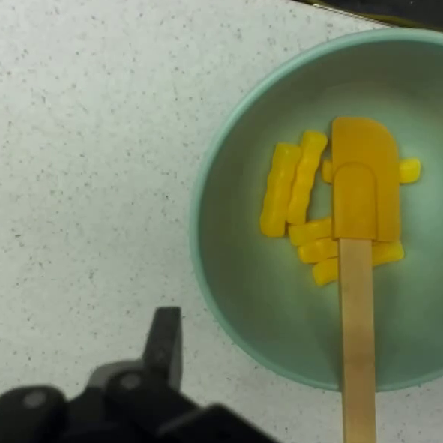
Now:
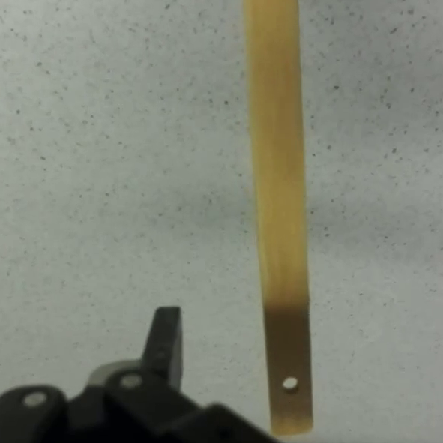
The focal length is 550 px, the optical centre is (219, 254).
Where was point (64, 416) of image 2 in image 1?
on the gripper
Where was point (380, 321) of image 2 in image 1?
out of view
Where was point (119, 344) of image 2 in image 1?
out of view
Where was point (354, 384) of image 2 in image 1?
out of view
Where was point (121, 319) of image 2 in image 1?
out of view
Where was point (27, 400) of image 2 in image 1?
on the gripper
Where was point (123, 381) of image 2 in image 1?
on the gripper
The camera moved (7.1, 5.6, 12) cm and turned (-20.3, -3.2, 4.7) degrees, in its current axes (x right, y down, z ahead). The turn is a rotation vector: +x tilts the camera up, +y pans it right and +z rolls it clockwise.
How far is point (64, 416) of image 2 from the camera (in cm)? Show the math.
Match in image 1: it moves with the camera, so can't triangulate
Depth ~ 10.8 cm
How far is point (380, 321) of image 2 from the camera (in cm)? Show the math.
Match in image 1: out of view, so can't triangulate
Depth ~ 38.9 cm
